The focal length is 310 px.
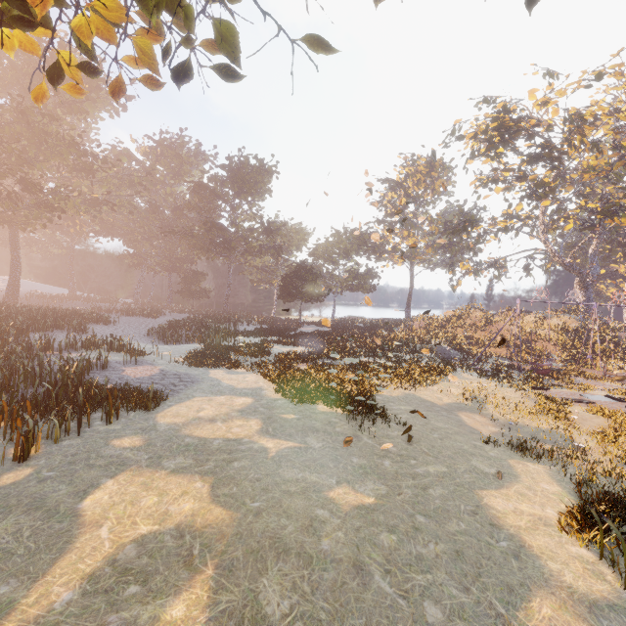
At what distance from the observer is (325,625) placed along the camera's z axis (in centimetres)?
441

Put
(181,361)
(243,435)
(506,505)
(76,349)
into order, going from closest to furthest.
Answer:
(506,505) → (243,435) → (181,361) → (76,349)

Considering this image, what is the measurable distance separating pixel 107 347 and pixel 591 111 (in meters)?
42.5

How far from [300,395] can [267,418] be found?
2.05 meters

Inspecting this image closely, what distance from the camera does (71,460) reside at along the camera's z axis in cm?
799

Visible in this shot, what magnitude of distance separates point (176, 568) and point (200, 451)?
384 centimetres

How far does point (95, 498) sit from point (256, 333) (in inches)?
1043

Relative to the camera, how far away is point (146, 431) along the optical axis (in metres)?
9.80

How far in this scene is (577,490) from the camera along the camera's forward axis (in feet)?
26.1

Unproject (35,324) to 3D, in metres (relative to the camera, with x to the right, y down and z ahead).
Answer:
(-23.59, 0.96, 26.62)

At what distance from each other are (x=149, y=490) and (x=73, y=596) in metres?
2.52

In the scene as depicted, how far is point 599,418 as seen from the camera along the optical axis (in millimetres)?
15414

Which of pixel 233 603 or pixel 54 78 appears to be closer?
pixel 233 603

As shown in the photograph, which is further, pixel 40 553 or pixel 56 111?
pixel 56 111

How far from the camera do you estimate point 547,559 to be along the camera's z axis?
19.1 feet

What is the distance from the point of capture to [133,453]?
27.9 ft

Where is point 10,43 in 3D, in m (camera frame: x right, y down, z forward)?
(-5.66, -5.04, 5.86)

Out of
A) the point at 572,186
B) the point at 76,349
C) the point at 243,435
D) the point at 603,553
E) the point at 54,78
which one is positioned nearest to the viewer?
the point at 603,553

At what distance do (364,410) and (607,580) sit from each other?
7.30 meters

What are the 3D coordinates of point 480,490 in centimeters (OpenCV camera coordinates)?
(422, 447, 788)

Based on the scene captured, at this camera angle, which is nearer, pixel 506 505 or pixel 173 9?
pixel 173 9

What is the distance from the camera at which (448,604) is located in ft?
16.0

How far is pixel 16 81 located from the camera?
110 ft
